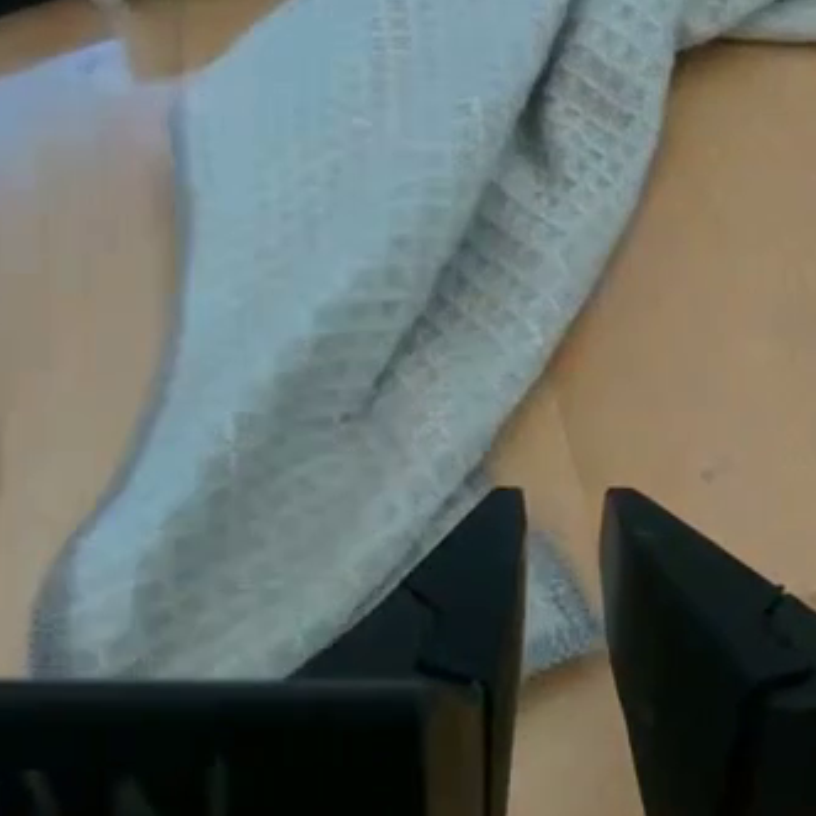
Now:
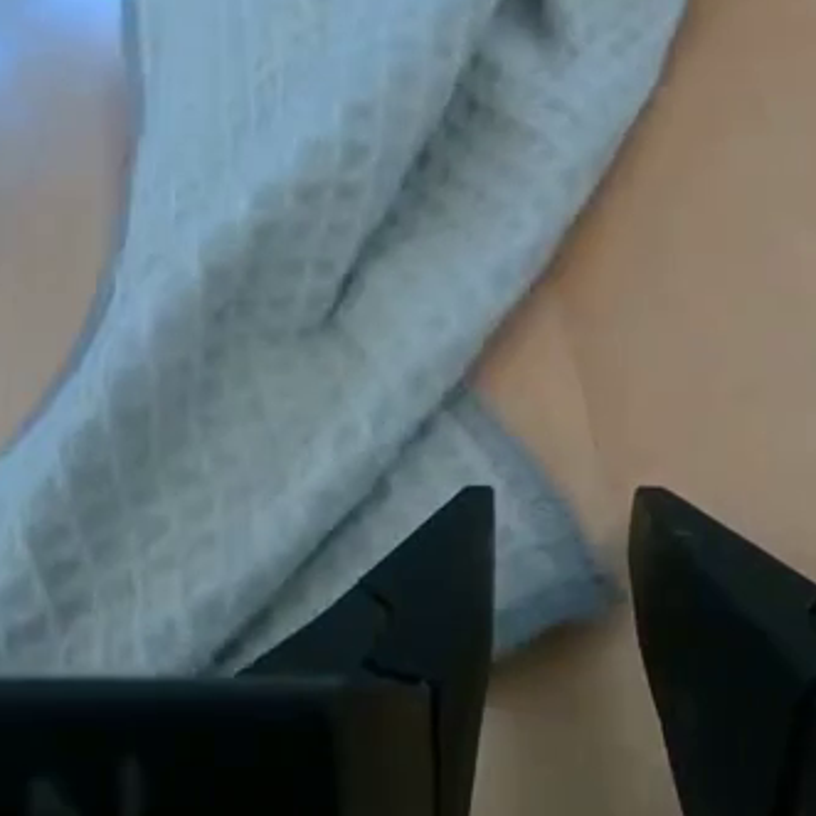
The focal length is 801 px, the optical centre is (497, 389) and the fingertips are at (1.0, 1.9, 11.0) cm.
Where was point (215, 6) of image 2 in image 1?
[252, 132]
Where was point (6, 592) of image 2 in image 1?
[111, 640]
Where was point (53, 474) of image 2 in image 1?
[152, 543]
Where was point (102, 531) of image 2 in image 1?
[190, 588]
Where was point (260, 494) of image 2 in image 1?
[318, 558]
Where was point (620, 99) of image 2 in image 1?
[604, 225]
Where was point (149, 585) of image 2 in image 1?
[231, 632]
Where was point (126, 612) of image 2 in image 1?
[214, 655]
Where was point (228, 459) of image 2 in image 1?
[290, 530]
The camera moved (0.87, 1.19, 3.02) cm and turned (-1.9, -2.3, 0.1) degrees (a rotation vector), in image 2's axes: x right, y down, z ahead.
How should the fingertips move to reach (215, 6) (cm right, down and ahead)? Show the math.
Same point in image 1: (252, 132)
Lens distortion: small
Without the rotation = (252, 132) rotated by (1.9, 2.3, -0.1) degrees = (284, 106)
Disparity in y = 106 − 6 = 100 px
Pixels from centre = 106 − 389 = -283 px
Depth = (focal length × move down − pixels from centre × move ahead) ÷ disparity = (801 × 1.19 − (-283) × 3.02) ÷ 100 = (953.19 − (-854.66)) ÷ 100 = 1807.85 ÷ 100 = 18.1 cm
Right of the camera = (x − centre x) × depth ÷ focal length = (215 − 497) × 18.1 ÷ 801 = -6.4 cm
Down from the camera = (y − centre y) × depth ÷ focal length = (6 − 389) × 18.1 ÷ 801 = -8.7 cm
Offset = (right, down, depth) − fingertips = (-6.4, -8.7, 18.1) − (1.0, 1.9, 11.0) = (-7.4, -10.6, 7.1) cm
Between the fingers? no
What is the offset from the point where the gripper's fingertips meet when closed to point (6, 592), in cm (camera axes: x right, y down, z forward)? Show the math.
Same point in image 1: (111, 640)
Lens distortion: small
Without the rotation = (111, 640) rotated by (1.9, 2.3, -0.1) degrees = (154, 608)
Disparity in x = 154 − 6 = 148 px
Pixels from centre = 154 − 497 = -343 px
Depth = (focal length × move right − pixels from centre × move ahead) ÷ disparity = (801 × 0.87 − (-343) × 3.02) ÷ 148 = (696.87 − (-1035.86)) ÷ 148 = 1732.73 ÷ 148 = 11.7 cm
Right of the camera = (x − centre x) × depth ÷ focal length = (6 − 497) × 11.7 ÷ 801 = -7.2 cm
Down from the camera = (y − centre y) × depth ÷ focal length = (592 − 389) × 11.7 ÷ 801 = 3.0 cm
Offset = (right, down, depth) − fingertips = (-7.2, 3.0, 11.7) − (1.0, 1.9, 11.0) = (-8.2, 1.1, 0.7) cm
Between the fingers? no
